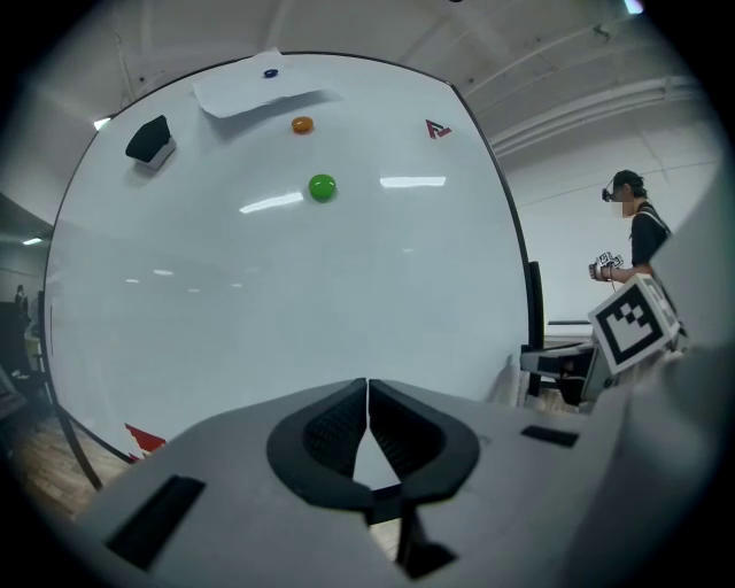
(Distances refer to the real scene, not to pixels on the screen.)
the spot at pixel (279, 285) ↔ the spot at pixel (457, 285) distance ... 209 mm
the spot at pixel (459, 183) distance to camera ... 229 mm
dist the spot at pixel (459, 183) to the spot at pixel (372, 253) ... 198 mm
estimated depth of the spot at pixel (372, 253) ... 186 mm
